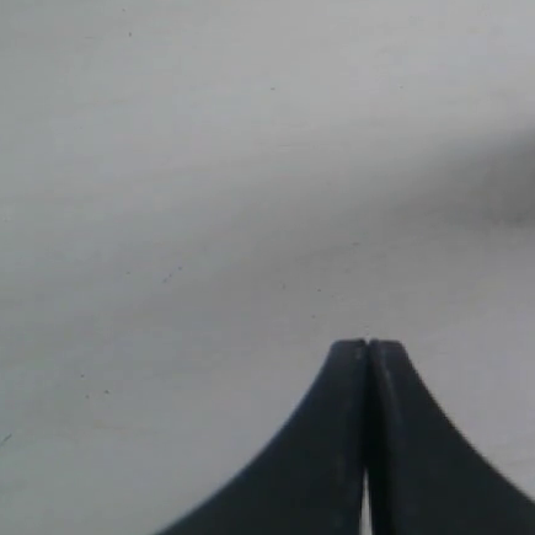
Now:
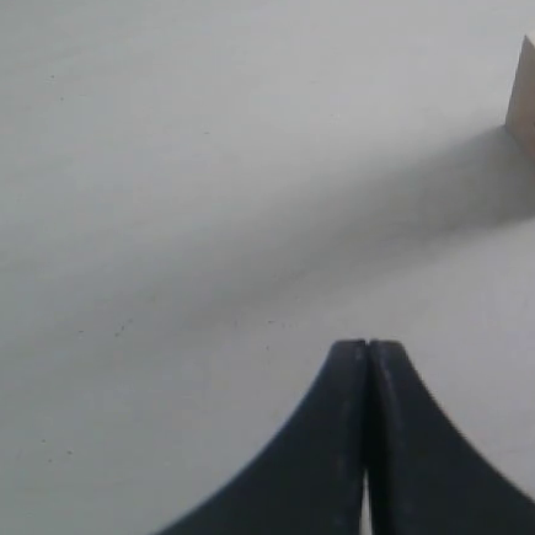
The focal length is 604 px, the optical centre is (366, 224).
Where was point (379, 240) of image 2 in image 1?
[439, 223]
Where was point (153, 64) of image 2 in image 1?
[226, 12]
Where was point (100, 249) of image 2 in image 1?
[157, 193]
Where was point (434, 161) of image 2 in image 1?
[504, 149]
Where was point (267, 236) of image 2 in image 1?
[325, 203]
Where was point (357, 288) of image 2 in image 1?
[411, 269]
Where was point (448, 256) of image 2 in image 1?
[508, 249]
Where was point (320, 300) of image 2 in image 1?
[372, 276]
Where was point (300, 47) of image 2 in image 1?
[378, 12]
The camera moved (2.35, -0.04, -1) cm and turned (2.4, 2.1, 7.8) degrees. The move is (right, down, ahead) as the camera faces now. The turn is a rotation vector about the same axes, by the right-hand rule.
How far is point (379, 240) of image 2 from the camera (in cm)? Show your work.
In image 1: (439, 223)
Lens distortion: small
Corrected for the turn = (439, 223) rotated by (-2.4, -2.1, -7.8) degrees = (418, 240)
Parallax in x = 418 - 379 = 39 px
Pixels from centre = 418 - 366 = 52 px
Depth = (focal length × move right - pixels from centre × move ahead) / parallax = (604 × 2.35 - 52 × (-1)) / 39 = (1419.4 - (-52)) / 39 = 1471.4 / 39 = 37.7 cm
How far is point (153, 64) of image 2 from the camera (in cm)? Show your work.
In image 1: (226, 12)
Lens distortion: small
Corrected for the turn = (226, 12) rotated by (-2.4, -2.1, -7.8) degrees = (179, 60)
Parallax in x = 179 - 153 = 26 px
Pixels from centre = 179 - 366 = -187 px
Depth = (focal length × move right - pixels from centre × move ahead) / parallax = (604 × 2.35 - (-187) × (-1)) / 26 = (1419.4 - 187) / 26 = 1232.4 / 26 = 47.4 cm
